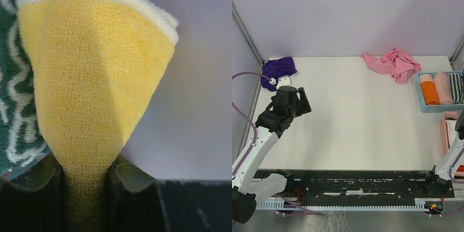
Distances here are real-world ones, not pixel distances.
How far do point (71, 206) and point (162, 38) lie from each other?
0.307 ft

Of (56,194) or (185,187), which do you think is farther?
(56,194)

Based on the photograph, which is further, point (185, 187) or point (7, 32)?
point (7, 32)

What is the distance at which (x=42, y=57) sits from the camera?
0.092 m

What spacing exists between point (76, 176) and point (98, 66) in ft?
0.164

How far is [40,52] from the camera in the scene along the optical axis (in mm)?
92

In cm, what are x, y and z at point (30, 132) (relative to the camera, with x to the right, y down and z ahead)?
(-6.1, 1.2, 14.2)

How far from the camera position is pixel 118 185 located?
68 millimetres

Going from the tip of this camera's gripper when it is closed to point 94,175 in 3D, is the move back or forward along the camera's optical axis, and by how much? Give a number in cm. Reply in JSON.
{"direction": "back", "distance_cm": 5.3}

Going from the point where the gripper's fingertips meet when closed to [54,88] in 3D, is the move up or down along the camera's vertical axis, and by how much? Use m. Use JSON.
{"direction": "up", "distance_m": 0.030}

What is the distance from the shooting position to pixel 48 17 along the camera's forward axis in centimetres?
8.8

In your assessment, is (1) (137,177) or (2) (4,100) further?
(2) (4,100)

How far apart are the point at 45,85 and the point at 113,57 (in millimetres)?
33

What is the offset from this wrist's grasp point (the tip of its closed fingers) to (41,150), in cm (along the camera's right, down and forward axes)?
(-3.6, 1.0, 0.9)

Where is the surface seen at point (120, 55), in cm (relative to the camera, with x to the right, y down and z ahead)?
(0.2, -2.7, 9.6)

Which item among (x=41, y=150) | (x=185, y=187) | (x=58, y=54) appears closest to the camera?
(x=185, y=187)

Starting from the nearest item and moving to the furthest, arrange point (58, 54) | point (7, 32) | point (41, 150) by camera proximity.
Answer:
1. point (58, 54)
2. point (7, 32)
3. point (41, 150)

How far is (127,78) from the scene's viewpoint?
0.099 metres

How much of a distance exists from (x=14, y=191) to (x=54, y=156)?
0.060m

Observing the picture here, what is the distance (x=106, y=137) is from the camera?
95 millimetres

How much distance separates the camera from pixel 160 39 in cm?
10.9

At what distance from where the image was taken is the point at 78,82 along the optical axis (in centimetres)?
9.0

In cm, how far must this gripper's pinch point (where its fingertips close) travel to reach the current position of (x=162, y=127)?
8.3

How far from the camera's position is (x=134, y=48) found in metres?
0.100

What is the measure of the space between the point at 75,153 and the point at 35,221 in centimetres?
3.9

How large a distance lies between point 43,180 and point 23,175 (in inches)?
0.46

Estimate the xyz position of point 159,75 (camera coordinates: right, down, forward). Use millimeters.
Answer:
(22, -22, 114)
